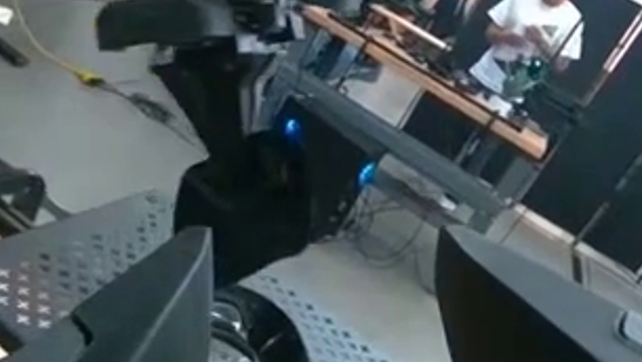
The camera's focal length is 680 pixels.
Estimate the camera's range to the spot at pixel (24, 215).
61.0cm
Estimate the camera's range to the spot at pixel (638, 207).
456.8cm
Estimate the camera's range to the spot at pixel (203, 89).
36.3cm
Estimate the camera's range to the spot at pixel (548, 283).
8.5cm
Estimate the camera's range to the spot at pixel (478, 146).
310.2cm
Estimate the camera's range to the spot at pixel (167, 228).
49.0cm
